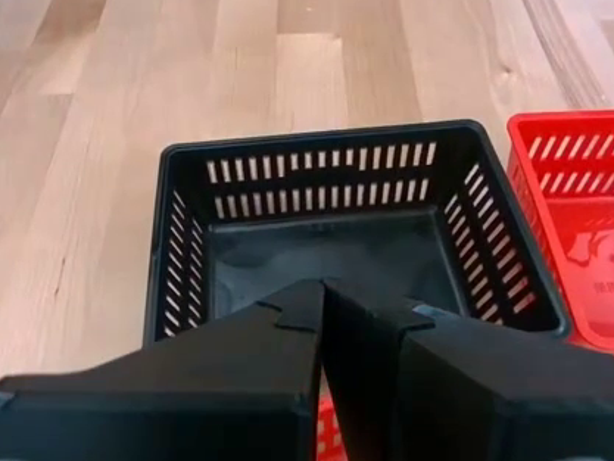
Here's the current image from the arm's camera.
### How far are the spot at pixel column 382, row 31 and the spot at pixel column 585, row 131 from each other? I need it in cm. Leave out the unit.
18.8

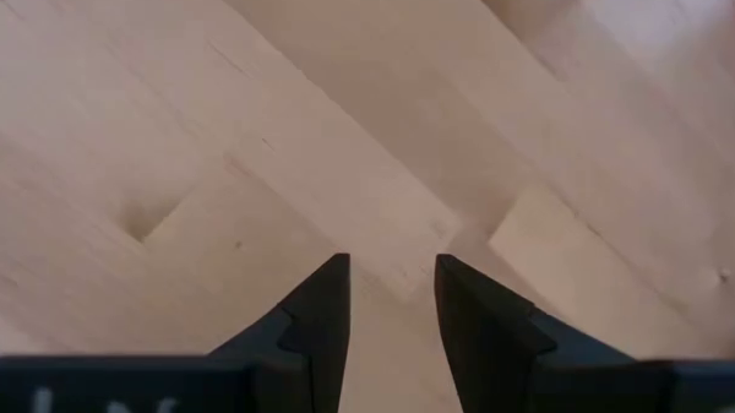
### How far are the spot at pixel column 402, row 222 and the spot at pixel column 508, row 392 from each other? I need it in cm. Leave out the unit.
11.3

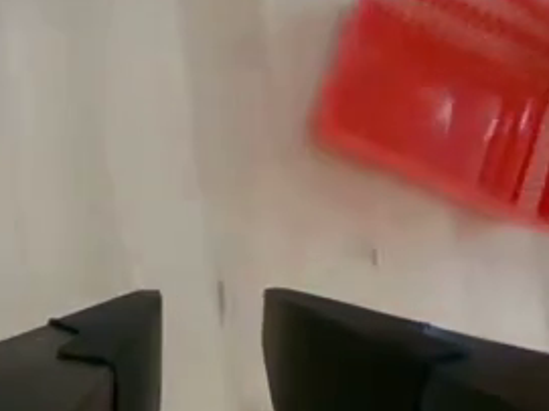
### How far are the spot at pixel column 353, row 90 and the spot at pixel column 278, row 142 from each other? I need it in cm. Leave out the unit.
5.5

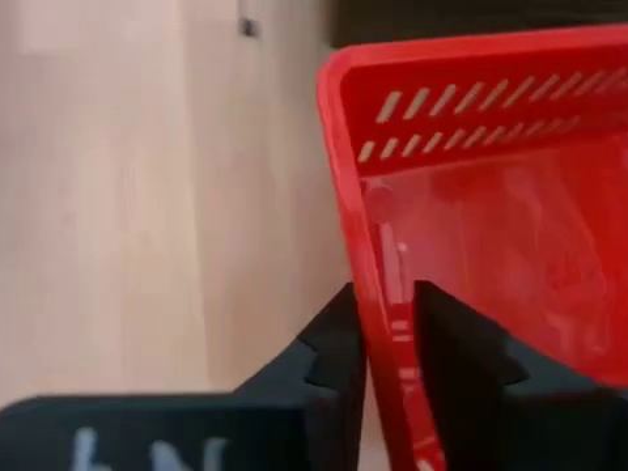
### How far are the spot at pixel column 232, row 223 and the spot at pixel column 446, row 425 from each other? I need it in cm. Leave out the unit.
20.9

